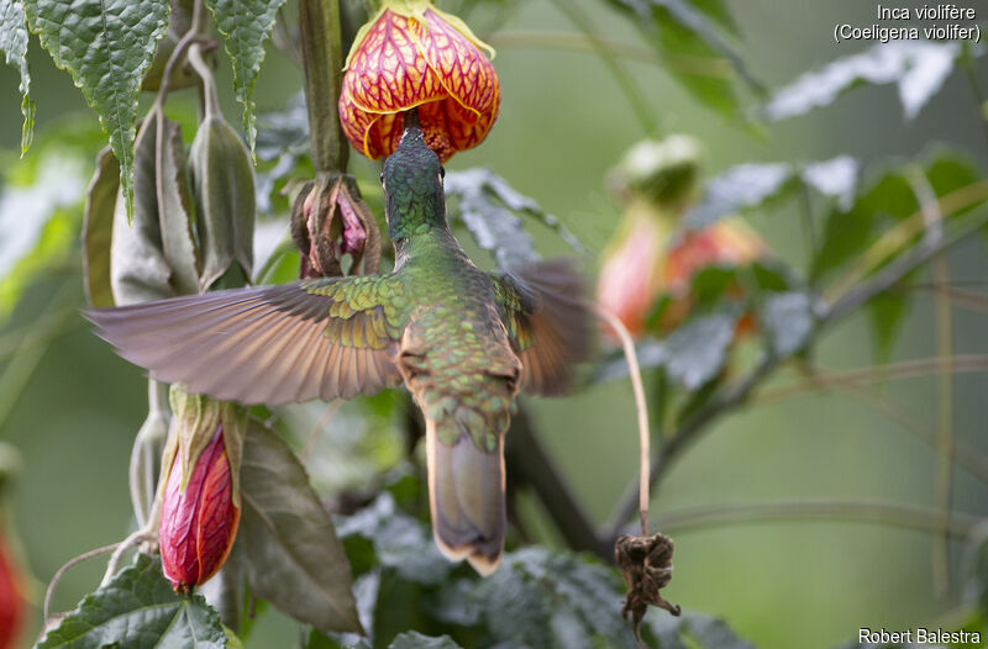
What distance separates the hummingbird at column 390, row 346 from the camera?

45.0 cm

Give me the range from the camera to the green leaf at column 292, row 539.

45.9 cm

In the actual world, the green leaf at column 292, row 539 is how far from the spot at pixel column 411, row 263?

8.5 cm

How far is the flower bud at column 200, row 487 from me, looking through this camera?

43.7 cm

